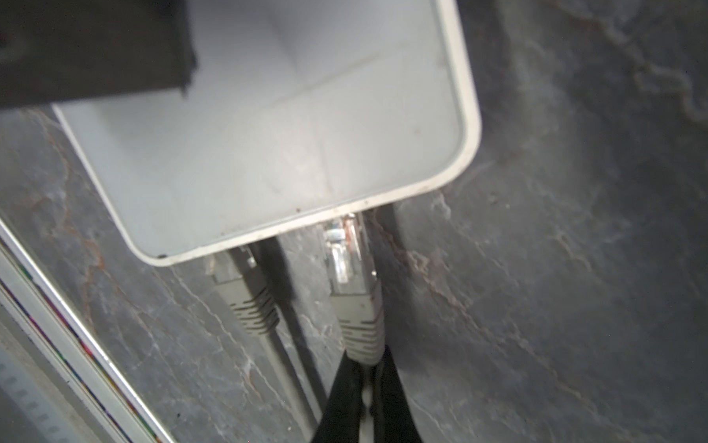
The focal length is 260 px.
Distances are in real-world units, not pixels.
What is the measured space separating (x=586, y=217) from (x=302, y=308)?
0.093 metres

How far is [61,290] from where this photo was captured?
0.153 metres

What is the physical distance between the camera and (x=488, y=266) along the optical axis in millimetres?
77

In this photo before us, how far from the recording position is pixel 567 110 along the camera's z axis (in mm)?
60

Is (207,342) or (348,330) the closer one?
(348,330)

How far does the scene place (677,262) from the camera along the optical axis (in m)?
0.063

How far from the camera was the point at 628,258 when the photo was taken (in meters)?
0.066

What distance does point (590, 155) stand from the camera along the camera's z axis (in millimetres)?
61

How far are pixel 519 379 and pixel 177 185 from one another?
0.387 feet

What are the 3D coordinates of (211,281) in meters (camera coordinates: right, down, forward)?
(-0.059, 0.023, 0.113)

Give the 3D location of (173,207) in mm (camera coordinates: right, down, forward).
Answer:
(-50, -4, 76)

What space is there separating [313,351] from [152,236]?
0.224 feet

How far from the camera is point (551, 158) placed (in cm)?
6.4

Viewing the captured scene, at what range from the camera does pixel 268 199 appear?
6.7 cm

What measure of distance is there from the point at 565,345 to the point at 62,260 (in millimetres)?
217

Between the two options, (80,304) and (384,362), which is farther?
(80,304)

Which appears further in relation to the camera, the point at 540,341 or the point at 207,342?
the point at 207,342

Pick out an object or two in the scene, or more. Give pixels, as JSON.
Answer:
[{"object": "grey plug", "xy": [350, 277]}]
